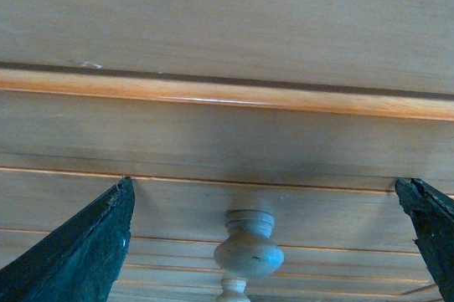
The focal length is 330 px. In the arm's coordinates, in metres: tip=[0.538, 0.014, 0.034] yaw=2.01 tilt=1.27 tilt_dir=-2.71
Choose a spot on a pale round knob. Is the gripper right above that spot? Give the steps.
Pale round knob: pixel (250, 252)
Where the gripper would land: (263, 184)
Error right in the image: about -0.003 m
Error up in the image: about -0.011 m
Image right, in the arm's axes = (cos(yaw), sin(yaw)) = (cos(2.01), sin(2.01)) = (-0.425, 0.905)
Image up, in the arm's axes = (-sin(yaw), cos(yaw)) = (-0.905, -0.425)
Move = error right * image right + error up * image up = -0.003 * (-0.425, 0.905) + (-0.011) * (-0.905, -0.425) = (0.011, 0.002) m
New position = tip + move = (0.538, 0.014) + (0.011, 0.002) = (0.549, 0.016) m
Length of the move = sqrt(0.011^2 + 0.002^2) = 0.011 m
Lined up (within 0.02 m)? 0.011 < 0.02, so yes
